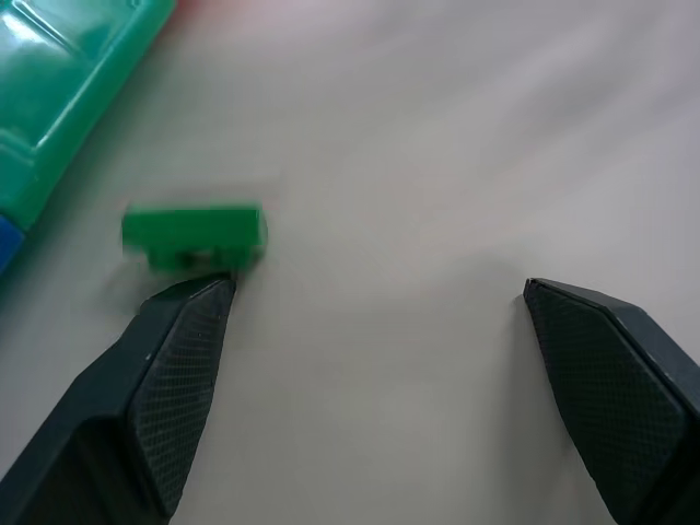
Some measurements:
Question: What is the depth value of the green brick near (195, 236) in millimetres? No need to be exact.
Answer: It's about 95 mm away.

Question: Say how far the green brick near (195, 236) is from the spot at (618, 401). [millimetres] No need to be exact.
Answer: About 86 mm.

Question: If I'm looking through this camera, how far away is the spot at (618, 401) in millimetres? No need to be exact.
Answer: Somewhere near 67 mm.

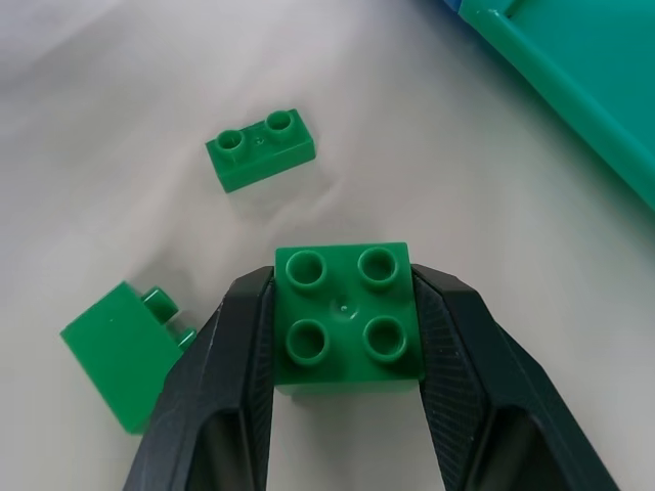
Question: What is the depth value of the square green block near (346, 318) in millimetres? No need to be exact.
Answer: It's about 85 mm away.

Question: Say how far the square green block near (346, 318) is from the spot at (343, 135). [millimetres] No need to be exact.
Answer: About 85 mm.

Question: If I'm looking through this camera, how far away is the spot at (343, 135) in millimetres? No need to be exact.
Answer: Somewhere near 150 mm.

